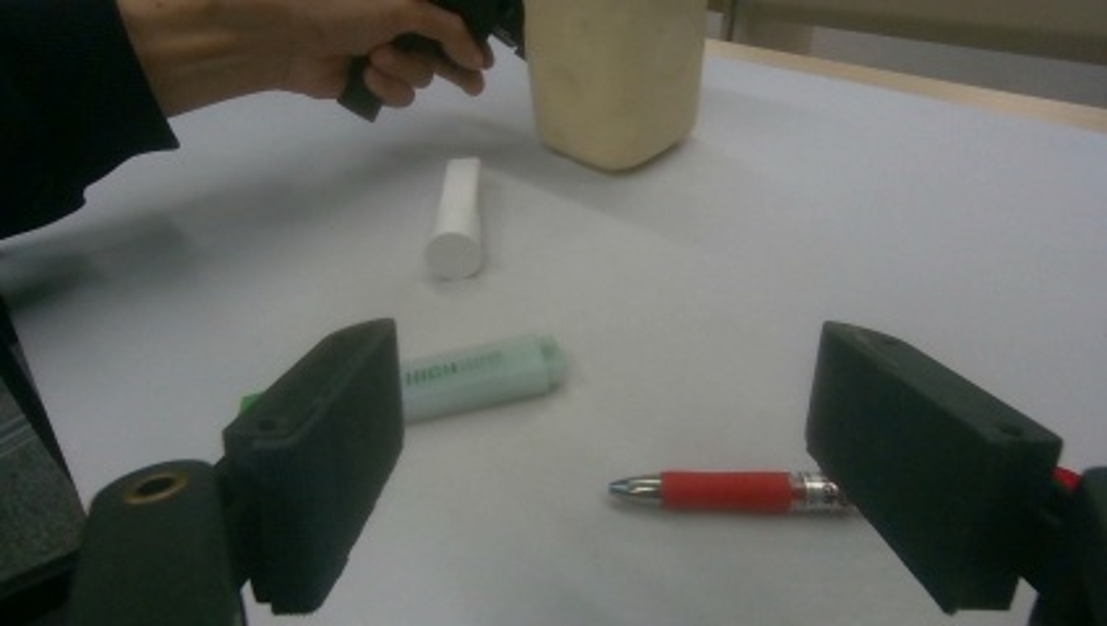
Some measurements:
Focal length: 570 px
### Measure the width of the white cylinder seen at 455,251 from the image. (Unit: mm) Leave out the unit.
20

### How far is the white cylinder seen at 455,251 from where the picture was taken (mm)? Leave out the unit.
268

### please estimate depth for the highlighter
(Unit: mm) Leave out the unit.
209

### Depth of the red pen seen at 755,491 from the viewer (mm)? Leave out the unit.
171

